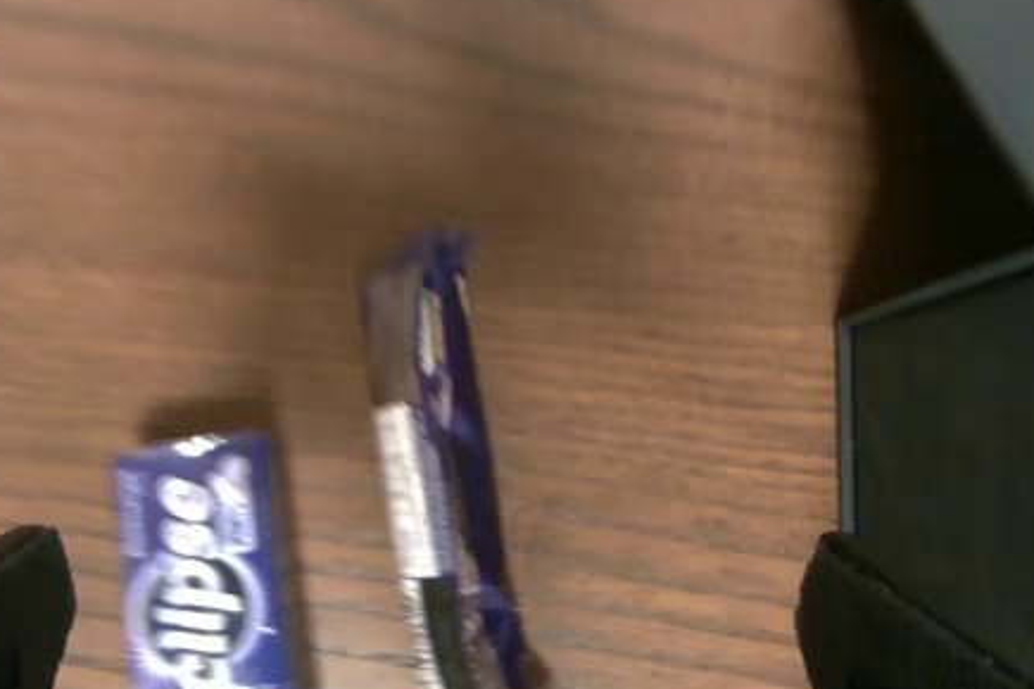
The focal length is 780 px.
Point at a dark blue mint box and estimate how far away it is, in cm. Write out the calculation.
Location: (198, 526)
Edge pixels: (125, 592), (278, 575)
Apparent size = sqrt((278 - 125)**2 + (592 - 575)**2) = 154 px
Physical size ~ 3.7 cm
Depth = focal length * physical size / apparent size = 780 * 3.7 / 154 = 18.7 cm
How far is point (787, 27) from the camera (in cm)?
24.6
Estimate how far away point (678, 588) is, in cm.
21.0
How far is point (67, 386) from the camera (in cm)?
21.7
